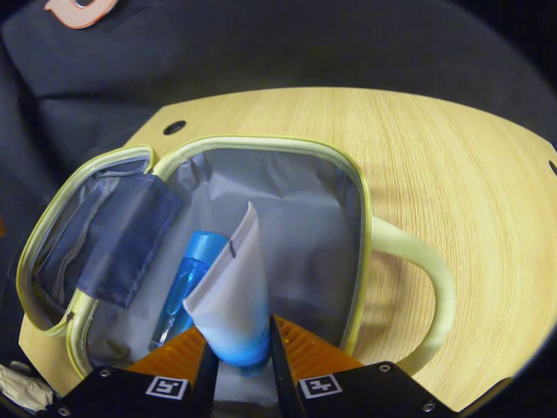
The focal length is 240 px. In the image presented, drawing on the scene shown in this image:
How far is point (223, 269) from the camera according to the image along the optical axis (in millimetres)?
85

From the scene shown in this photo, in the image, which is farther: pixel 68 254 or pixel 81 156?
pixel 81 156

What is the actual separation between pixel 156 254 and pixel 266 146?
0.17 meters

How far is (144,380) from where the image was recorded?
2.03 inches

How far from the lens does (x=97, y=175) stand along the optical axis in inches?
11.49

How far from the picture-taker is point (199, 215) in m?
0.26

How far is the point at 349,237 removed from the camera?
0.687ft

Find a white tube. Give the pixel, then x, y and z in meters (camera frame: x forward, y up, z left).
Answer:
(228, 298), at (0.084, -0.040, 0.019)

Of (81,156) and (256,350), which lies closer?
(256,350)

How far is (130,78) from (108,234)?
479mm

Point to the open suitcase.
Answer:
(282,197)

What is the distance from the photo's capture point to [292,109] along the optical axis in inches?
14.80

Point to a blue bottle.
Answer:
(188, 282)

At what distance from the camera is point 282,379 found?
71 mm

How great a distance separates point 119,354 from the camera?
152 millimetres

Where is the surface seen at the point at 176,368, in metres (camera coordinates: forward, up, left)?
(0.071, -0.079, 0.041)

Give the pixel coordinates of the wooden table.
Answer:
[461,163]

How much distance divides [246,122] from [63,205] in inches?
14.30

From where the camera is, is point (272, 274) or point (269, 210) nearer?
point (272, 274)

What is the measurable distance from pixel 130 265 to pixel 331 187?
0.21 metres

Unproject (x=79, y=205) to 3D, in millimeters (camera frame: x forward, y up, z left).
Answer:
(286, 11, 333)
